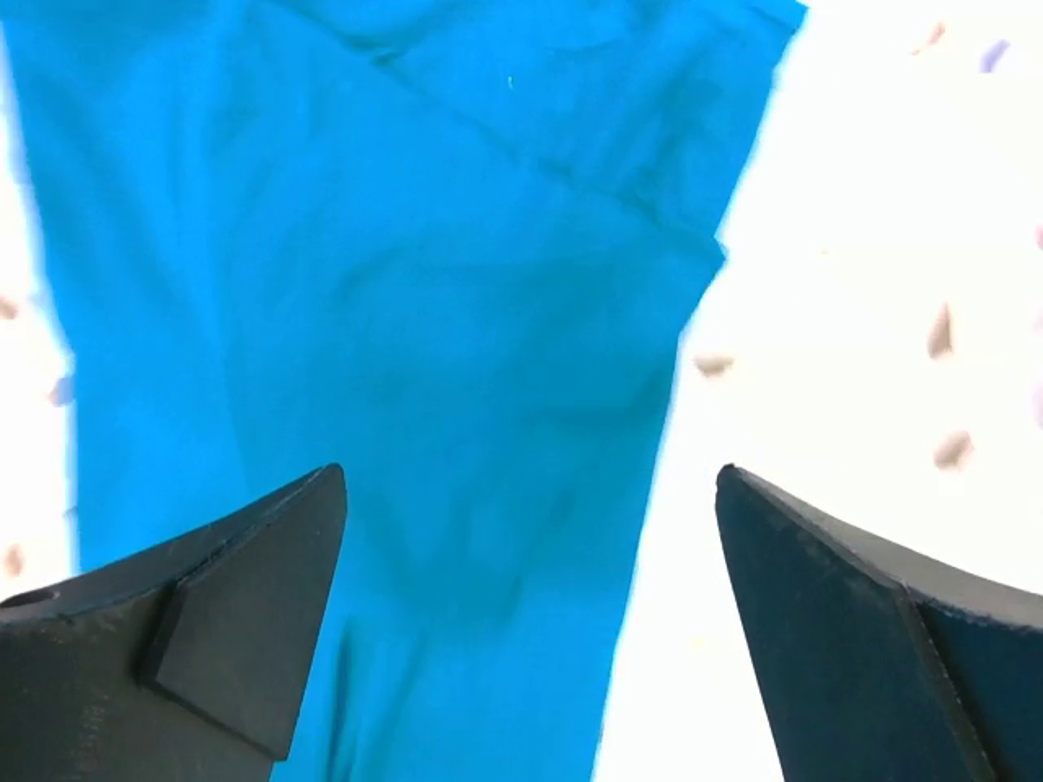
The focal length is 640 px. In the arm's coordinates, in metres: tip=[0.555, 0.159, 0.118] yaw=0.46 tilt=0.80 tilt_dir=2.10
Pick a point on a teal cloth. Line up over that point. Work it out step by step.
Teal cloth: pixel (393, 240)
Going straight down, the gripper lands at: (546, 431)
Error right in the picture ≈ -0.054 m
Error up in the picture ≈ 0.068 m
Picture right, in the arm's axes = (cos(yaw), sin(yaw)) = (cos(0.46), sin(0.46)) = (0.896, 0.444)
Picture up, in the arm's axes = (-sin(yaw), cos(yaw)) = (-0.444, 0.896)
Move = error right · picture right + error up · picture up = -0.054 · (0.896, 0.444) + 0.068 · (-0.444, 0.896) = (-0.079, 0.037) m
Goal = tip + move = (0.555, 0.159) + (-0.079, 0.037) = (0.476, 0.196) m
Distance to move = √((-0.079)² + 0.037²) = 0.087 m
Lined up to begin with (within 0.02 m)? 0.087 ≥ 0.02, so no
